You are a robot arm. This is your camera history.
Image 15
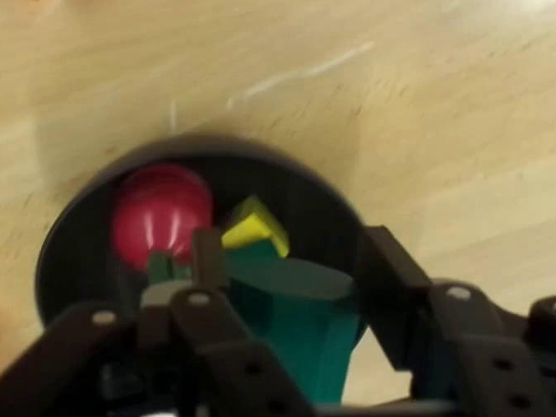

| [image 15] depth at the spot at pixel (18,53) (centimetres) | 29.1 |
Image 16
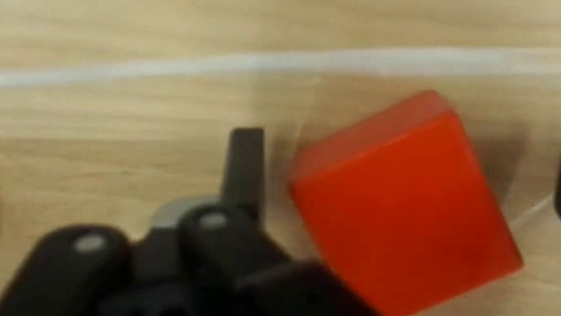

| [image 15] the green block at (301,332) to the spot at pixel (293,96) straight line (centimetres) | 19.1 |
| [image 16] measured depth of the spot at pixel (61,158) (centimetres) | 17.9 |
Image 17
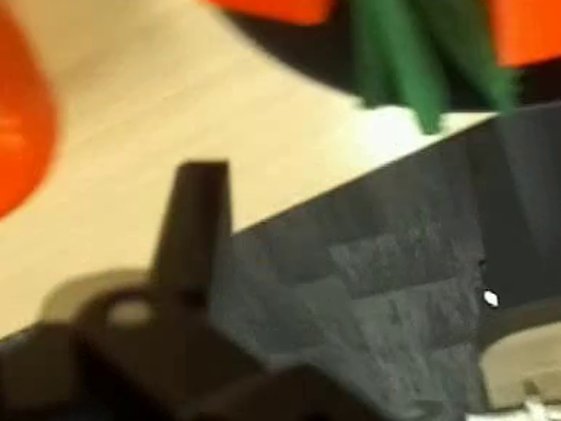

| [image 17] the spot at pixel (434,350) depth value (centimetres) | 209.7 |
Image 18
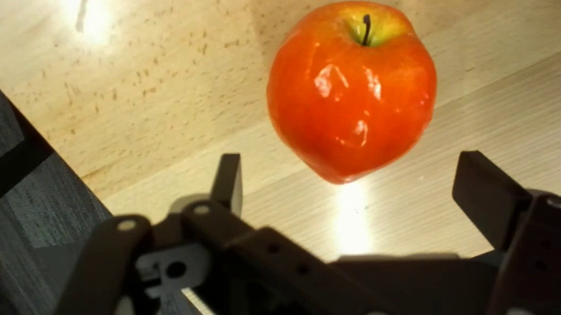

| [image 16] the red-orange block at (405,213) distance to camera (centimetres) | 14.5 |
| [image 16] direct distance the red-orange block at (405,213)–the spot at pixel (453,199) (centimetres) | 1.0 |
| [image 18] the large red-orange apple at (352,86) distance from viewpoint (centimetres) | 15.9 |
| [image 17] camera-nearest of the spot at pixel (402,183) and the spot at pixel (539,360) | spot at pixel (539,360) |
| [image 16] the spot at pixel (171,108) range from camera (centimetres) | 17.4 |
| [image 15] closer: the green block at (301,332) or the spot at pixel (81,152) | green block at (301,332) |
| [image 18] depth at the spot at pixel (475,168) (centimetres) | 14.4 |
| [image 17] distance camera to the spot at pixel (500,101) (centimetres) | 28.2 |
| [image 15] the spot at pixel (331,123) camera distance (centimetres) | 33.6 |
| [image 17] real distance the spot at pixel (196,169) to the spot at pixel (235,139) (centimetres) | 23.1 |
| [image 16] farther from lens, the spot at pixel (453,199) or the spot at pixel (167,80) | spot at pixel (167,80) |
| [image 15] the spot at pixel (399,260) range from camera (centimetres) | 15.2 |
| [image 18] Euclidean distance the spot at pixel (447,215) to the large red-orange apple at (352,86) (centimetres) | 14.9 |
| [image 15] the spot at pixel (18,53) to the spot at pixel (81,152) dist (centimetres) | 5.9 |
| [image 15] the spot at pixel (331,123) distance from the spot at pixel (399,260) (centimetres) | 19.3 |
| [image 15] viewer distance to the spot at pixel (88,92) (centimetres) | 30.5 |
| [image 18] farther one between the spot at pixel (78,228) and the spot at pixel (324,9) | spot at pixel (78,228) |
